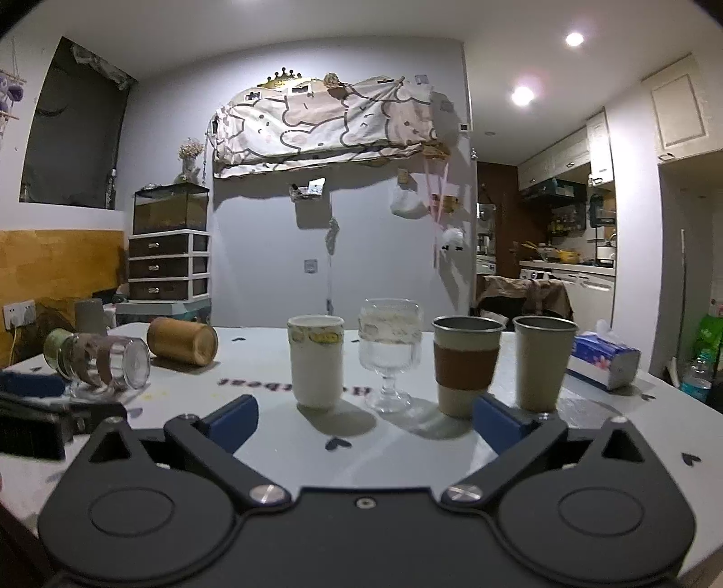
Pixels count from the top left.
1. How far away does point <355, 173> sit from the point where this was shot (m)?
Approx. 1.290 m
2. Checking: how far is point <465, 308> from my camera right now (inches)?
Approx. 53.5 in
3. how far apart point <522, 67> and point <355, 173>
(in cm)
Approx. 114.0 cm
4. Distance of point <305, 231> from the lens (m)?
Approx. 1.341 m
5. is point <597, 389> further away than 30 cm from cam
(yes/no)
Yes
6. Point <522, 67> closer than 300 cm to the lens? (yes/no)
Yes
